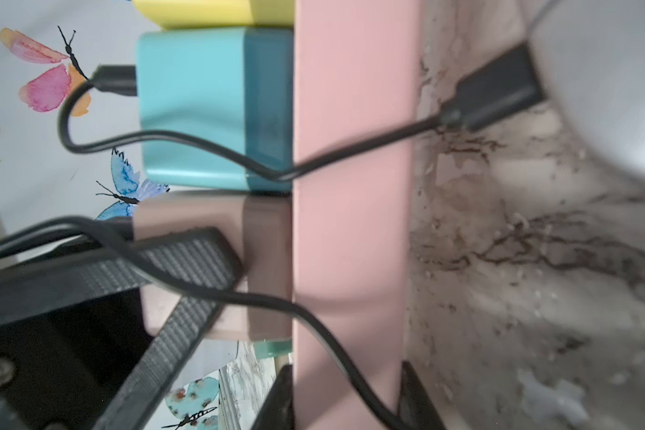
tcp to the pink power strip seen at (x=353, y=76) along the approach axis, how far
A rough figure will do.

5 millimetres

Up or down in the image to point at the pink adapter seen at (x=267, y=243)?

Up

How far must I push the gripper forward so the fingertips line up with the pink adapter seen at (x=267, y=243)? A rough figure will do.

10 millimetres

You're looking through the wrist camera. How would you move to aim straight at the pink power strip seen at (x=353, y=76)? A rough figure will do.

Right 2 millimetres, up 82 millimetres

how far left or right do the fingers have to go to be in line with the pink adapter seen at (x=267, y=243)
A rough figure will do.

Left 21 millimetres

